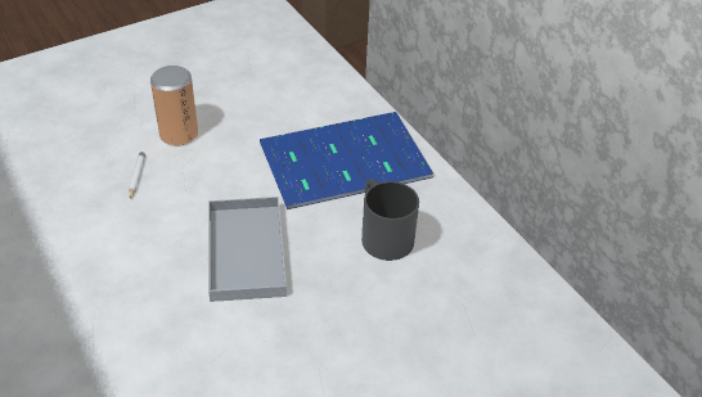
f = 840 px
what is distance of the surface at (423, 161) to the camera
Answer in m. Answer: 1.37 m
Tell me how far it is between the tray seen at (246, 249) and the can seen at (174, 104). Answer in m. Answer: 0.28 m
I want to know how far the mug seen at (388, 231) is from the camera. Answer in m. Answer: 1.19 m
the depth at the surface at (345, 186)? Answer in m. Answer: 1.32 m
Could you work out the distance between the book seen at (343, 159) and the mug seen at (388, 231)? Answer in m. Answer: 0.22 m
